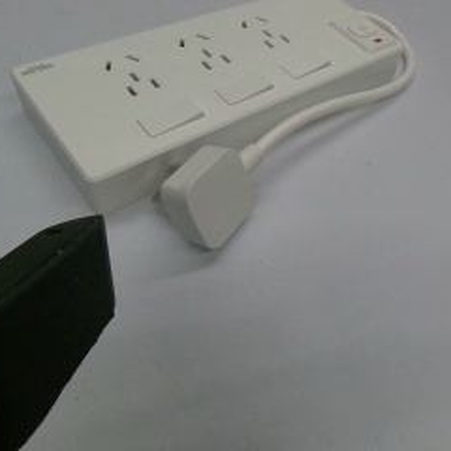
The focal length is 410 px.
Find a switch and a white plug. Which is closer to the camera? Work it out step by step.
Switch: pixel (183, 111), depth ≈ 19.6 cm
White plug: pixel (207, 190), depth ≈ 16.6 cm
Comparison: 16.6 < 19.6
Closer to the camera: white plug
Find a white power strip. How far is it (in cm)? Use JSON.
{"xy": [192, 85], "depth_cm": 21.0}
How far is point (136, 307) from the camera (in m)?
0.17
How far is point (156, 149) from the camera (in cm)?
18.3
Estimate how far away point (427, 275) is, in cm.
19.5
